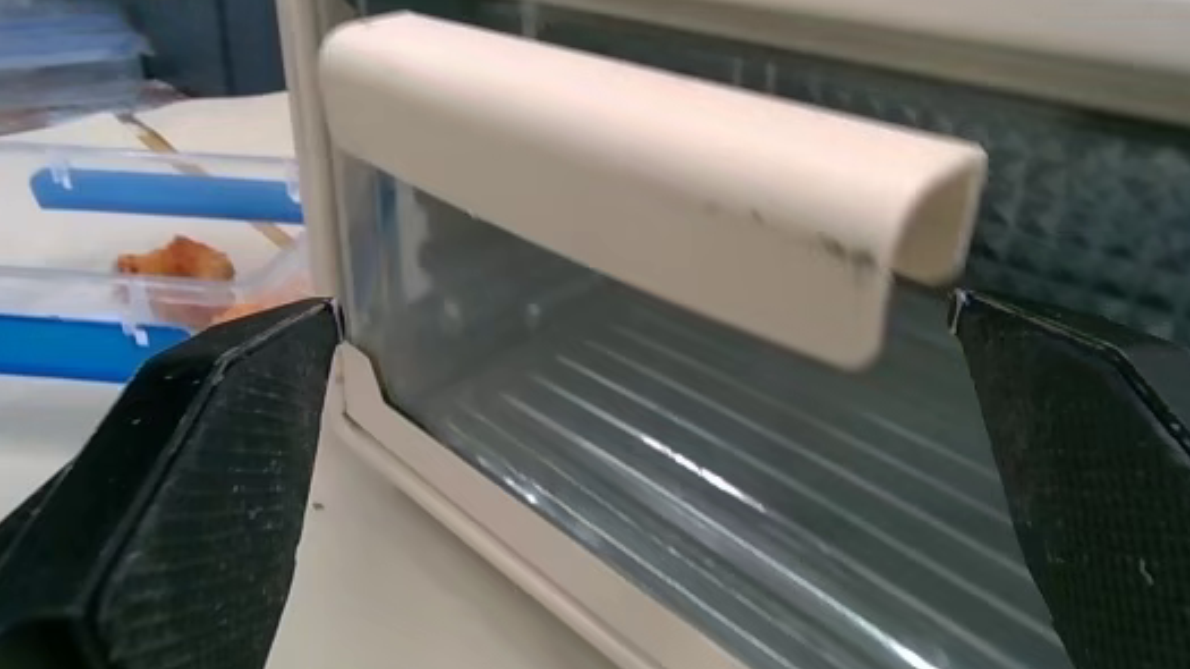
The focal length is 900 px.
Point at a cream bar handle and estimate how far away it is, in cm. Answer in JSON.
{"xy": [649, 189], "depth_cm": 13.4}
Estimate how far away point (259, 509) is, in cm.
7.8
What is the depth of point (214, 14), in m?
0.98
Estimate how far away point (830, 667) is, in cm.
20.2
